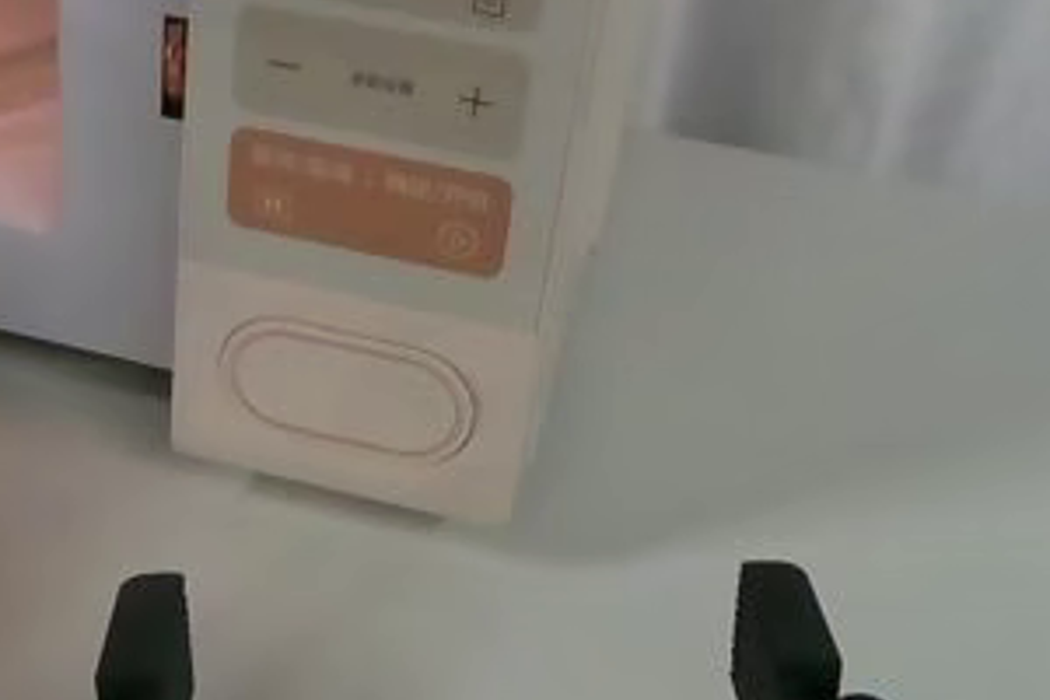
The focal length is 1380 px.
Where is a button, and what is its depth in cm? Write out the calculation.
Pixel: (348, 386)
Edges: (222, 360), (474, 420)
Apparent size = sqrt((474 - 222)**2 + (420 - 360)**2) = 259 px
Real size ~ 5.8 cm
Distance from the camera = focal length * real size / apparent size = 1380 * 5.8 / 259 = 30.9 cm
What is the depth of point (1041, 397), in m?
0.411
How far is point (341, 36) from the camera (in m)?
0.270
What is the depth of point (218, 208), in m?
0.293
